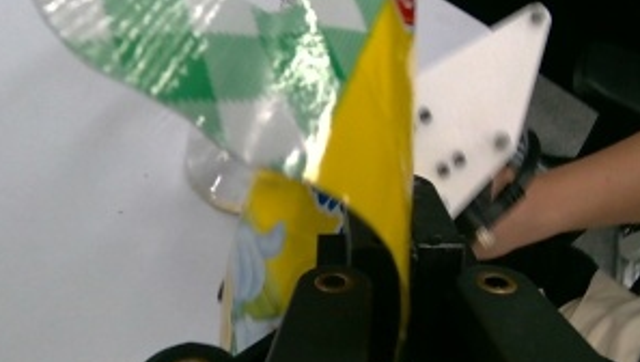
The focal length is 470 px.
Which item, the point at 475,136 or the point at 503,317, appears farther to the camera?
the point at 475,136

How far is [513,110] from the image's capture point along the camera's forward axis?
0.172 meters

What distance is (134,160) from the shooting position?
309mm

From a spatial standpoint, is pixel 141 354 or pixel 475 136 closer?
pixel 475 136

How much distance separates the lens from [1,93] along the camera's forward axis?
304mm

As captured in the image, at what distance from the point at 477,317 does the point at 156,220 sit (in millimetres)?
260

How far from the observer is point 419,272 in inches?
3.04

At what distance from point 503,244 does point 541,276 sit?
6.43 inches

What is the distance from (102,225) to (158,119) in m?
0.086

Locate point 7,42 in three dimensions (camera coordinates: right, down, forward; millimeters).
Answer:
(-209, -93, 324)

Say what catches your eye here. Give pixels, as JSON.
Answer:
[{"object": "yellow film", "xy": [371, 160]}]

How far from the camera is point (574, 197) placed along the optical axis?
29.6 cm

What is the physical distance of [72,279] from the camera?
10.30 inches

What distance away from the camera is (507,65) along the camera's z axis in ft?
0.575

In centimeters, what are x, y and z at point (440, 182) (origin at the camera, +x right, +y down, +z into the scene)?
(4.4, 0.0, 16.8)

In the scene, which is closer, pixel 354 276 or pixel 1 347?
pixel 354 276

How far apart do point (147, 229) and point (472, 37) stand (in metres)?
0.380

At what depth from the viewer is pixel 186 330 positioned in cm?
26.5
